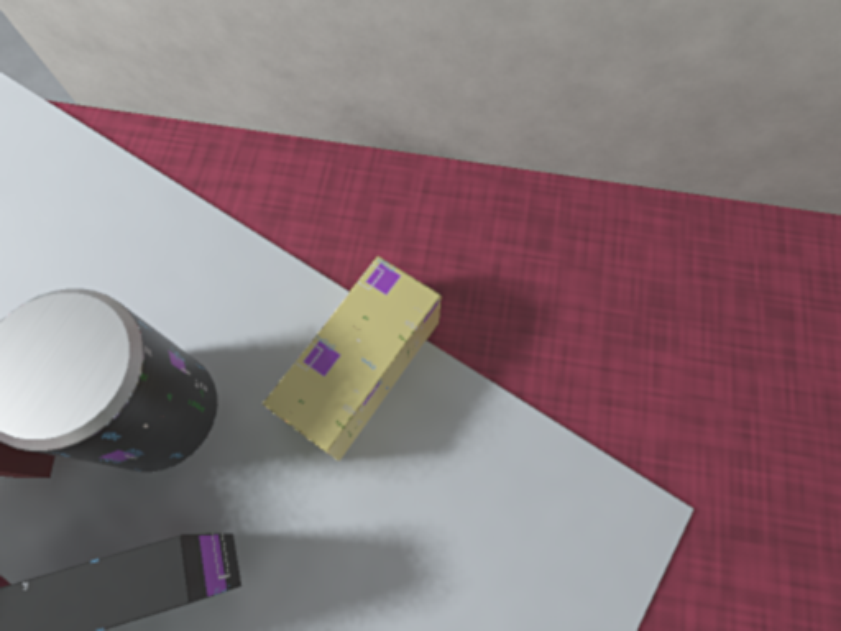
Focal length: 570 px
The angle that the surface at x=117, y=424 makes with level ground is 89 degrees.
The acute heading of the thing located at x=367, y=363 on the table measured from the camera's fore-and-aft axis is 34 degrees.
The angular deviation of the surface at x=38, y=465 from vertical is 0 degrees.
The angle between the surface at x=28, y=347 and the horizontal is 0 degrees.
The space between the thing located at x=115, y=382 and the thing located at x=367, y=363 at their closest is 1.5 in.
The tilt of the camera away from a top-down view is 20 degrees.
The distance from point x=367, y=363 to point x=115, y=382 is 4.8 in.
